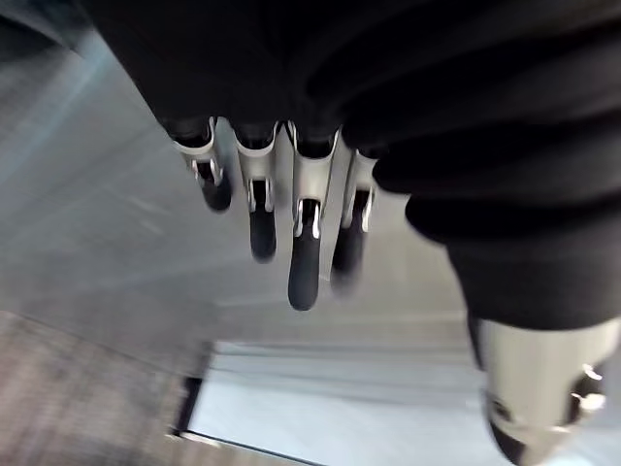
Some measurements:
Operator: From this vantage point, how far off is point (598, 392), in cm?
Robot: Roughly 8.3 cm.
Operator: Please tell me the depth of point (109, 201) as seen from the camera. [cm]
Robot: Roughly 21.4 cm.
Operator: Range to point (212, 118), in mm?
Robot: Roughly 87 mm.
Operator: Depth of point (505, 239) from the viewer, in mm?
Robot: Roughly 51 mm.
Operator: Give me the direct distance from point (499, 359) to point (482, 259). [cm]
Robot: Roughly 4.1 cm.
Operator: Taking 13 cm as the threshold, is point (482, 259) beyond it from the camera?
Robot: No.
